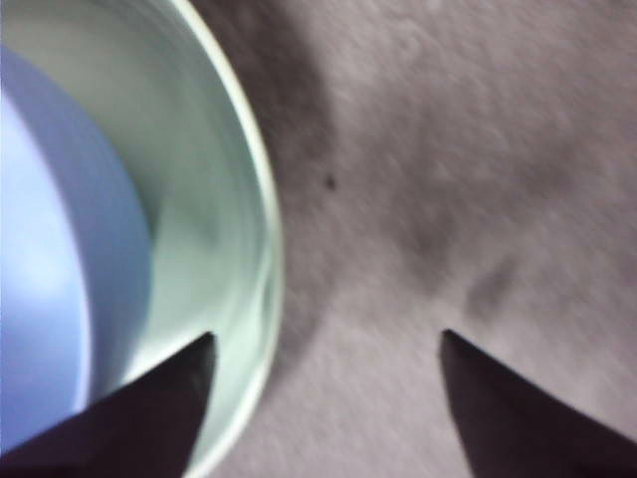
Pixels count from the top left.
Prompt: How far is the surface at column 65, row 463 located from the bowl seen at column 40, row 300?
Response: Approximately 11.2 cm.

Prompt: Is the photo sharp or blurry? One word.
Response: Blurry

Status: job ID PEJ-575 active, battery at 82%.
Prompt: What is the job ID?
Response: PEJ-575

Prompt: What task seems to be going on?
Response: The gripper seems to be handling or reaching for the stacked dishes on the left.

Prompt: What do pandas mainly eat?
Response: Bamboo

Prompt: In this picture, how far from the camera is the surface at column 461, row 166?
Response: Approximately 12.8 cm.

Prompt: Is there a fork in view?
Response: No, there is no fork in view.

